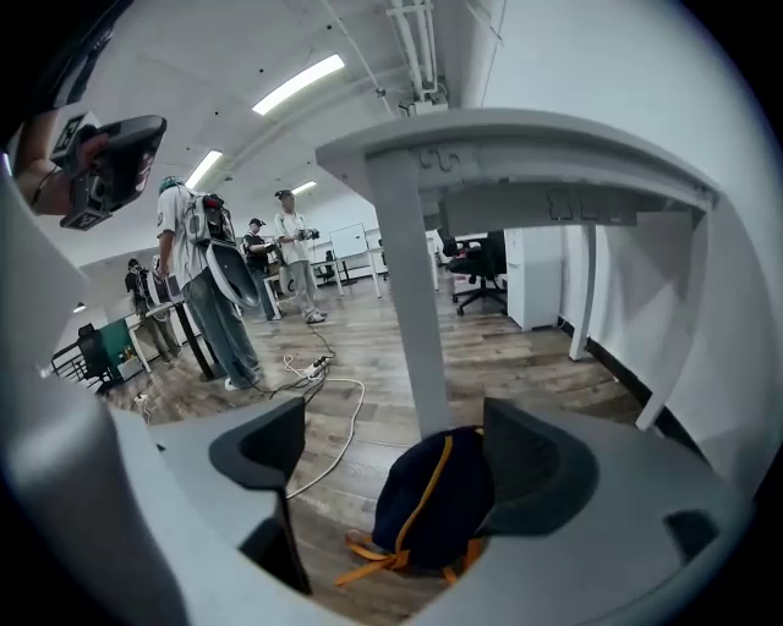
### Give your best guess for how wide the white table leg is.
around 50 millimetres

